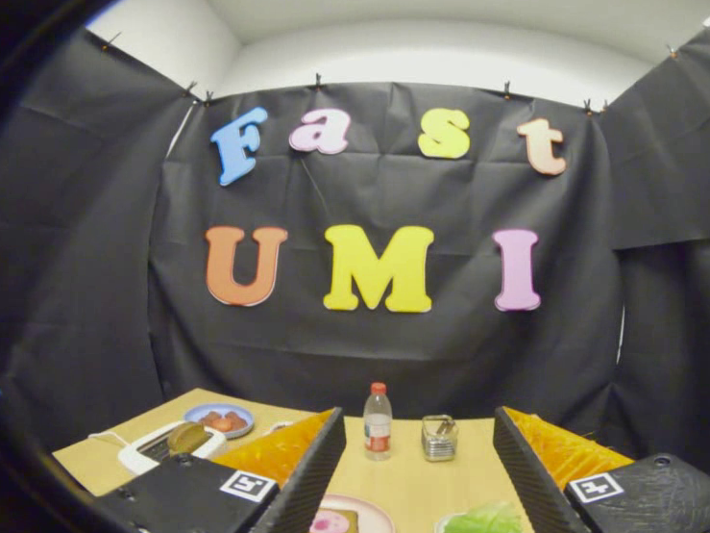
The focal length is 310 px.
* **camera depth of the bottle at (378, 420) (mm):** 586
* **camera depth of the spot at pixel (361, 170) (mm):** 1041
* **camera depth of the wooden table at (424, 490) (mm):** 453
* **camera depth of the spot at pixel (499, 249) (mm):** 954
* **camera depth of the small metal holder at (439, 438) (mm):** 572
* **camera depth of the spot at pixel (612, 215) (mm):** 845
